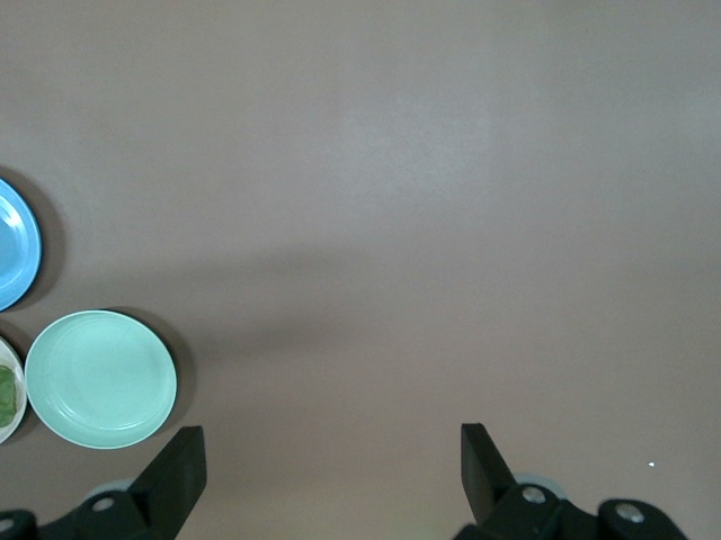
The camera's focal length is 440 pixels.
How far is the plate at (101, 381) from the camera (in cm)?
56.9
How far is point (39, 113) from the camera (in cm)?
54.3
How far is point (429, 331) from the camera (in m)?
0.615
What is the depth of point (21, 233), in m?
0.555
